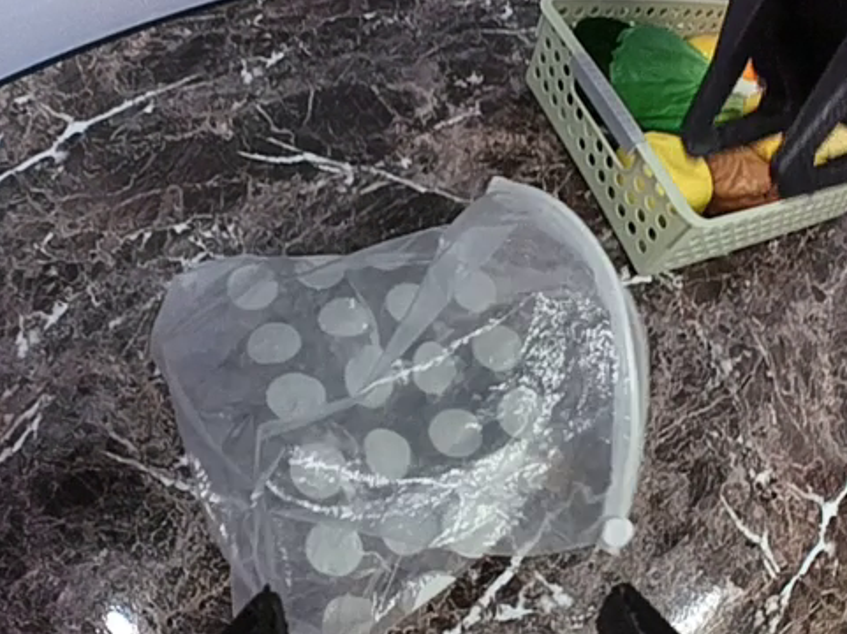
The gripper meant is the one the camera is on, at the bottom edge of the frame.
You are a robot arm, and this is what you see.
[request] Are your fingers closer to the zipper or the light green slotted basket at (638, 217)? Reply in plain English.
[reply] The nearer one: the zipper.
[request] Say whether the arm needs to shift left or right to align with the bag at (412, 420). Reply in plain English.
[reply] Should be left.
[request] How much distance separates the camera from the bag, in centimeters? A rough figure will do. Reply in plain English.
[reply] The bag sits about 30 centimeters away.
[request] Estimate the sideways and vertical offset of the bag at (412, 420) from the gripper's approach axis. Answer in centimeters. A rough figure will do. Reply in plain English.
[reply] It's 1 centimeter to the left and 9 centimeters down.
